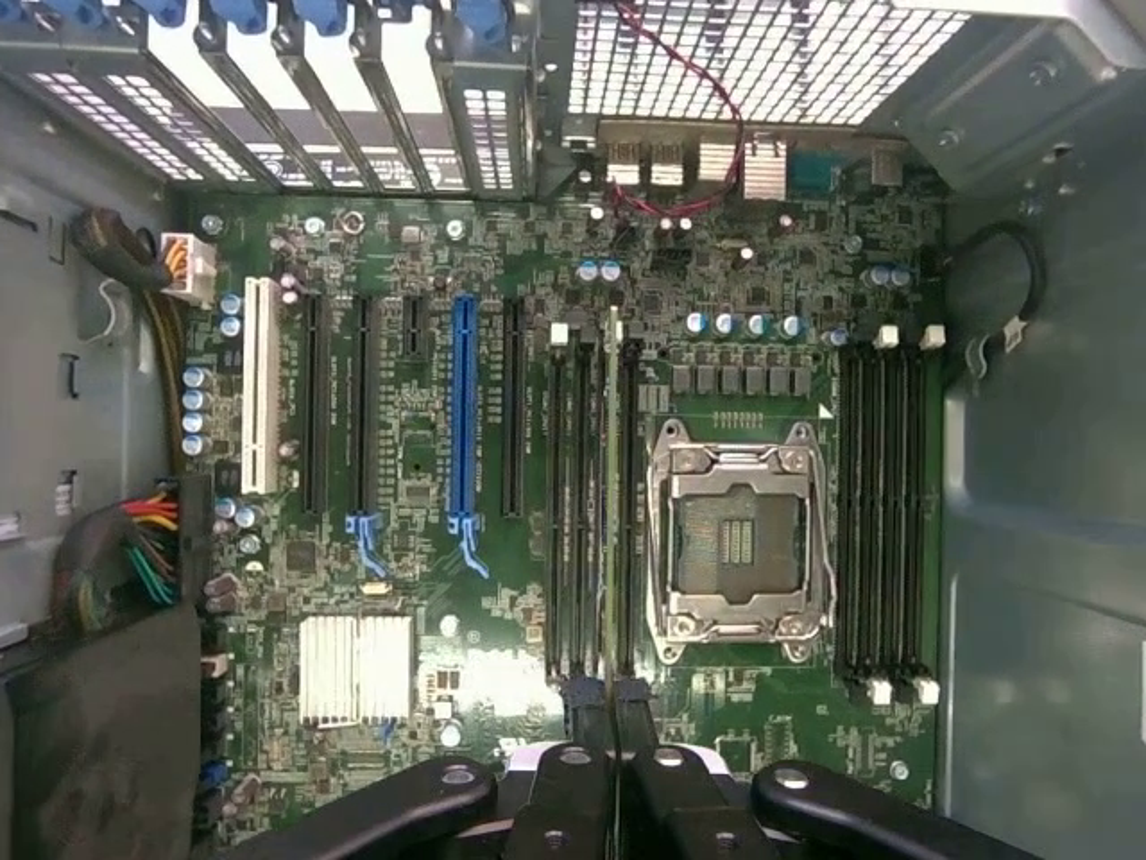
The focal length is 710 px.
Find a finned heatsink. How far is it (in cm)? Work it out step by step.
Position in the image: (355, 669)
Edges: (299, 671), (412, 671)
Size in the image = 412 − 299 = 113 px
Physical size ≈ 4.5 cm
Distance from the camera = focal length × physical size / size in the image = 710 × 4.5 / 113 = 28.3 cm
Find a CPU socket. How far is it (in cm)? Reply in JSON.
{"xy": [738, 527], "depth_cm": 29.9}
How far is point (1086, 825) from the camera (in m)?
0.224
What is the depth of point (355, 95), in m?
0.210
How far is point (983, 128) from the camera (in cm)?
22.5
